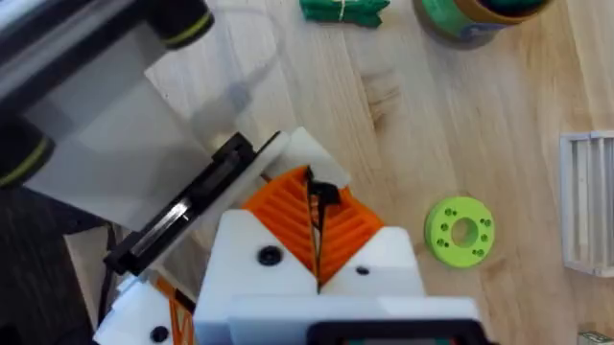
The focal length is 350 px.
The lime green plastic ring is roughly 9.0cm across.
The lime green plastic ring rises 2.1cm from the table.
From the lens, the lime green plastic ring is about 43.6cm away.
